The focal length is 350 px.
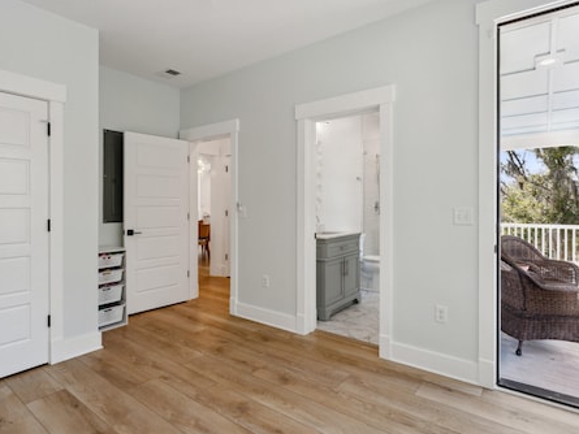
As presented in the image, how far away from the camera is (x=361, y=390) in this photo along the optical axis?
2398 mm

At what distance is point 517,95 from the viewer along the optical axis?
457cm

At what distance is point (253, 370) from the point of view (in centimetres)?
264

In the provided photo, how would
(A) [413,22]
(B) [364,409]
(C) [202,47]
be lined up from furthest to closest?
(C) [202,47] > (A) [413,22] > (B) [364,409]

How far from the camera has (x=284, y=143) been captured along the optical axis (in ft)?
11.4

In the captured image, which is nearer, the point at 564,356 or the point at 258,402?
the point at 258,402

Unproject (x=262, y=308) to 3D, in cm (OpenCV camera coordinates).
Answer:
(-30, 96, 371)

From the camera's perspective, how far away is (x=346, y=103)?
118 inches

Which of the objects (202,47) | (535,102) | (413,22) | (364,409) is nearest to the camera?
(364,409)

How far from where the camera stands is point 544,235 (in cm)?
633

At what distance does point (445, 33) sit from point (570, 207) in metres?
5.49

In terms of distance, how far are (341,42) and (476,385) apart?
2.88 metres

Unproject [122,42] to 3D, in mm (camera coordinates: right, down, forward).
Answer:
(-1561, -1641, 3116)

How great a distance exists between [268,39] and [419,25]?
1300 millimetres

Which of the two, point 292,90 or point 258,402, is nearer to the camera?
point 258,402

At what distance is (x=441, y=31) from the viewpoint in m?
2.55

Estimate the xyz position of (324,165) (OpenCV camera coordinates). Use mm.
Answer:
(495, -751, 5017)

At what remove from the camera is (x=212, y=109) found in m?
4.09

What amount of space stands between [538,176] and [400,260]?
5557 mm

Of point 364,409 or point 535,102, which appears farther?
point 535,102

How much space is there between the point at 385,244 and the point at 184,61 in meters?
2.75

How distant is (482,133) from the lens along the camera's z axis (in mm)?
2406

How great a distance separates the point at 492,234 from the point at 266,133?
7.35 ft
